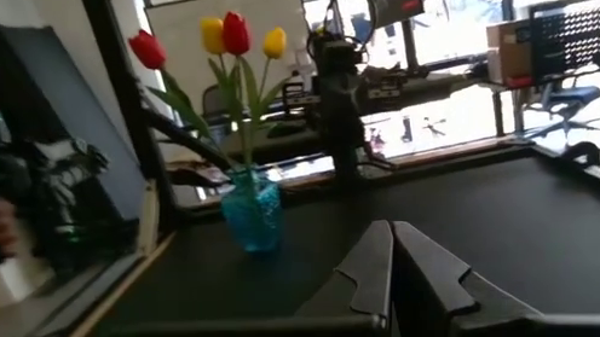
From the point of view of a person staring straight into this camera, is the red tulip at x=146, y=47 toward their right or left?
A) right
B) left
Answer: A
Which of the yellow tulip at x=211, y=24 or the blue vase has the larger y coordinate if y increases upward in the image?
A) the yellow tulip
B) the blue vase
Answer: A
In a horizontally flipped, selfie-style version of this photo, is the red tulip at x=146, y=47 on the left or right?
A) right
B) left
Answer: A
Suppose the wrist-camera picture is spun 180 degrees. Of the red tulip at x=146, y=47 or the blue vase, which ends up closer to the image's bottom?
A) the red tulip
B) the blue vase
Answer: A
